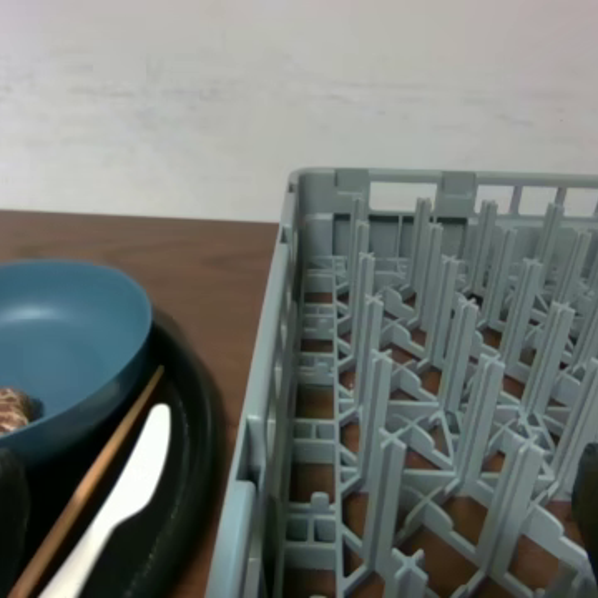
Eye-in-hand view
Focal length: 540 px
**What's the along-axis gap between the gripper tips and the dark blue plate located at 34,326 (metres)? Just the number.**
0.291

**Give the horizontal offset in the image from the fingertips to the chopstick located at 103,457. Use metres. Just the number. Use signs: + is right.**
-0.113

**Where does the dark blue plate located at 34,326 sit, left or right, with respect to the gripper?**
left

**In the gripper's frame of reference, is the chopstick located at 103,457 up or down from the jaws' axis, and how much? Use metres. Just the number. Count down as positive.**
0.140

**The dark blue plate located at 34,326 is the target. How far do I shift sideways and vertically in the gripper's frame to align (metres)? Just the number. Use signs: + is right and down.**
(-0.206, 0.120)

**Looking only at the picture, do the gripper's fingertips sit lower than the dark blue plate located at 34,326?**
yes

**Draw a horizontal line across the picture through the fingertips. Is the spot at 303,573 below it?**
yes

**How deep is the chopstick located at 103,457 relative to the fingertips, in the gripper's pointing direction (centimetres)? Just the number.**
16.8

